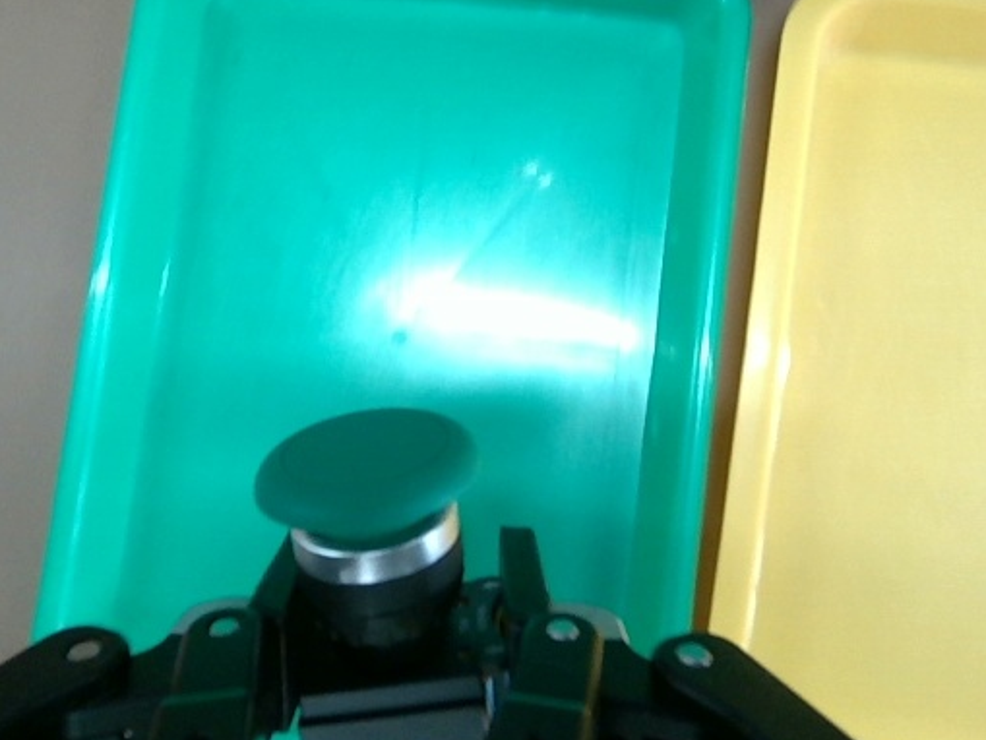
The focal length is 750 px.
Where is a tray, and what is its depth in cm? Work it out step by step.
Pixel: (425, 161)
Edges: (94, 266), (716, 327)
Apparent size = √((716 - 94)² + (327 - 266)²) = 625 px
True size ≈ 24.7 cm
Distance from the camera = focal length · true size / apparent size = 750 · 24.7 / 625 = 29.6 cm
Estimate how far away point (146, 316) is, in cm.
31.8
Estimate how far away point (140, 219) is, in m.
0.31
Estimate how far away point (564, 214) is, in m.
0.32
